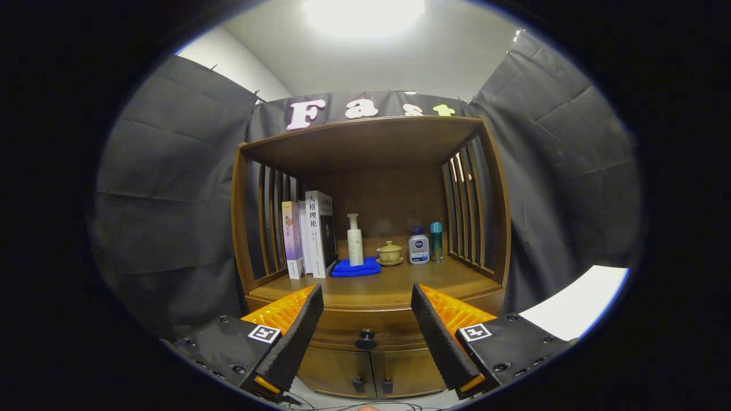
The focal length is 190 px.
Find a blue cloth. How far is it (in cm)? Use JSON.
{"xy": [369, 269], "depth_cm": 48.4}
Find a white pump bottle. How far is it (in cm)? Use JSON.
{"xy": [354, 233], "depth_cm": 54.6}
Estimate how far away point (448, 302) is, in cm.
10.4
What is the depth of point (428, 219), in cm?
63.5
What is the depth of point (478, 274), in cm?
36.3
